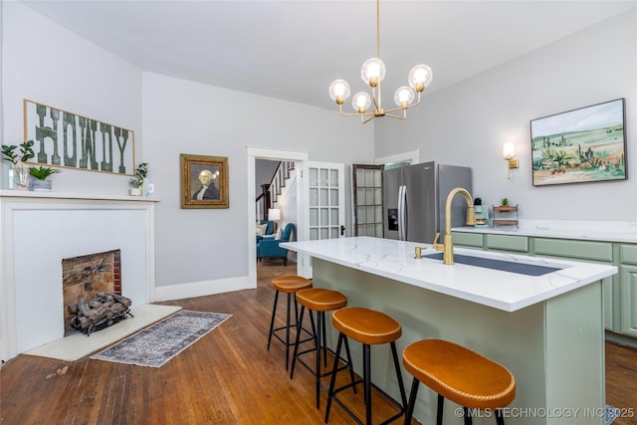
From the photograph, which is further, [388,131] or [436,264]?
[388,131]

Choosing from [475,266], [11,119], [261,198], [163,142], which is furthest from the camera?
[261,198]

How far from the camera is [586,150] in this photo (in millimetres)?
2951

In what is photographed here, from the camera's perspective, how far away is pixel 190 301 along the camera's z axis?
12.9 ft

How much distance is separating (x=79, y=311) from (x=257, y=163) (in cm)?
757

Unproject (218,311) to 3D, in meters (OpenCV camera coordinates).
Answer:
(-1.22, 1.20, 3.56)

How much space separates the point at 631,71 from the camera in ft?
8.77

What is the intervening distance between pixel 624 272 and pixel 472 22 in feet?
8.40

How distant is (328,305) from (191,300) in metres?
2.78

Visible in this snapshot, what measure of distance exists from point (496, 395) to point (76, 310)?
3.58 metres

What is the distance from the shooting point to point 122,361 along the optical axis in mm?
2365

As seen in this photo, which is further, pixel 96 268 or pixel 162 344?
pixel 96 268

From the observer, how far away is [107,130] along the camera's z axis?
3.35m

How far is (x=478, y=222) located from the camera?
3.72 m

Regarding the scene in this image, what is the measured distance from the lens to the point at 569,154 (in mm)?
3064

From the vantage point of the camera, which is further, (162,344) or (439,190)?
(439,190)

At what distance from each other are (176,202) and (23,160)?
1657mm

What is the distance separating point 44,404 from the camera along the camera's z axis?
1.87m

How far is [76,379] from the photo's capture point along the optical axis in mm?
2125

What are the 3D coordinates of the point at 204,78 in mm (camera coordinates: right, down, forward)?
(-1566, -1847, 4020)

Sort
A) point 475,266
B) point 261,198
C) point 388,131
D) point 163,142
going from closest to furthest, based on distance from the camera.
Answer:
point 475,266 → point 163,142 → point 388,131 → point 261,198

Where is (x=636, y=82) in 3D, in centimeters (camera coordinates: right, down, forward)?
(287, -118, 264)

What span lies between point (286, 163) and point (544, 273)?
22.3ft
